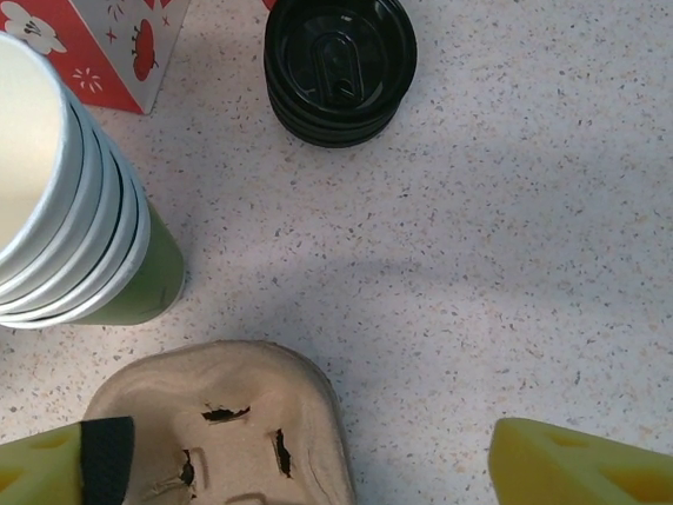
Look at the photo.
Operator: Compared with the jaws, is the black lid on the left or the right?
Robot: Right.
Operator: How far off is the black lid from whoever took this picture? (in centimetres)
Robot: 27.1 centimetres.
